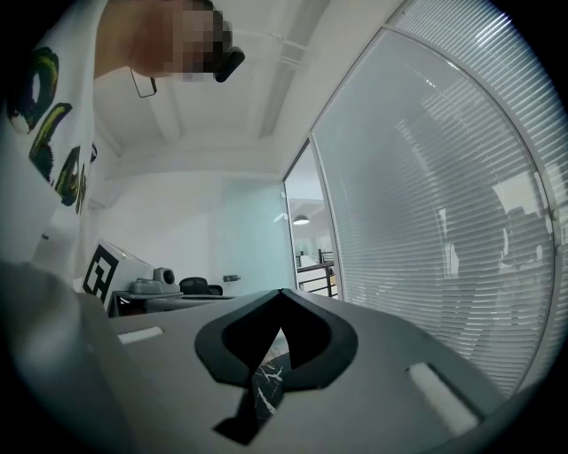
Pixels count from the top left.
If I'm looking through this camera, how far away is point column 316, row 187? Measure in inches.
86.4 in

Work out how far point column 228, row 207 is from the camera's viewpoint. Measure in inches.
68.7 in

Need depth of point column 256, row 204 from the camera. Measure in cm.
187.7 cm

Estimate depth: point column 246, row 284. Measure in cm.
158.8 cm

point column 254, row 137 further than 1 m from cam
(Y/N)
Y

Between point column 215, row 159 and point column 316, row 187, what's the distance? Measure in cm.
173.7 cm

